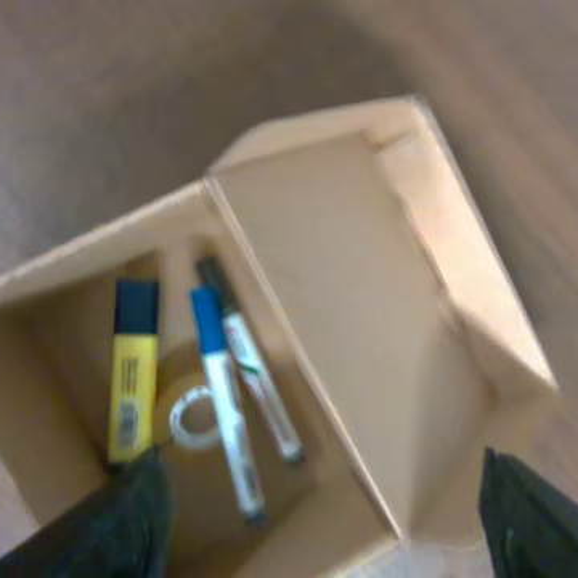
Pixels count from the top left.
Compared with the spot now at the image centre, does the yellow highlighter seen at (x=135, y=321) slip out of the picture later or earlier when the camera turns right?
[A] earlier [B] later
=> [A]
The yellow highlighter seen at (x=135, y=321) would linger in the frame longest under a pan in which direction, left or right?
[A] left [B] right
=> [A]
